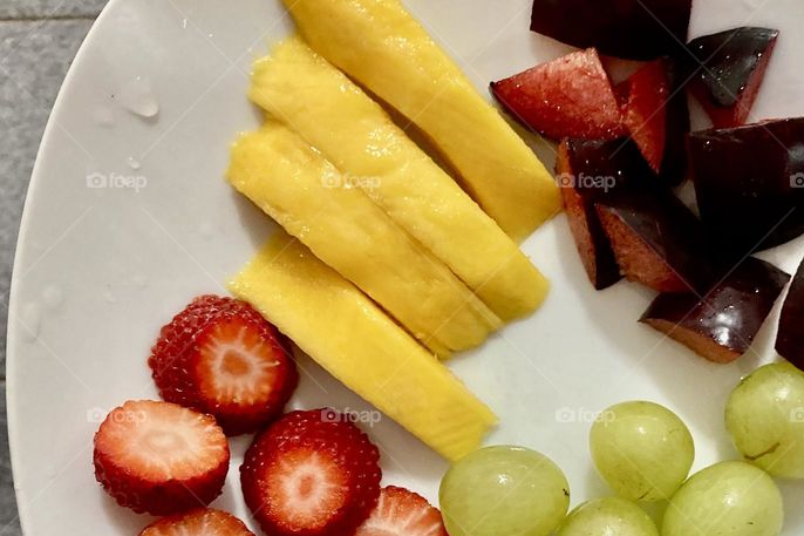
Question: What's the depth of the fruit platter @ 542,384 in this frame in inches?
Answer: around 12.5in

